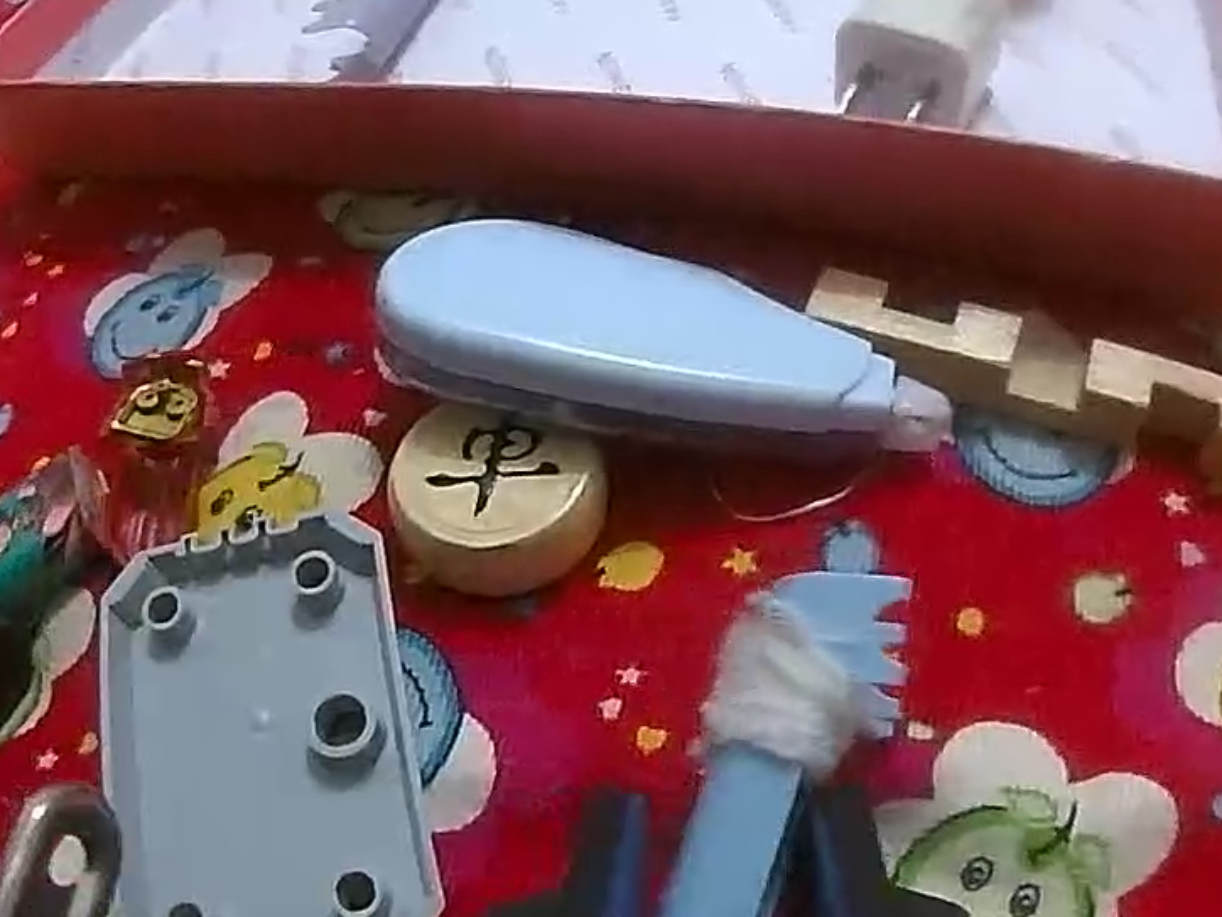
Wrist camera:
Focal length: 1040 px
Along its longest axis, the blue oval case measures 84 millimeters.
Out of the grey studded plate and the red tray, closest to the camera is the grey studded plate.
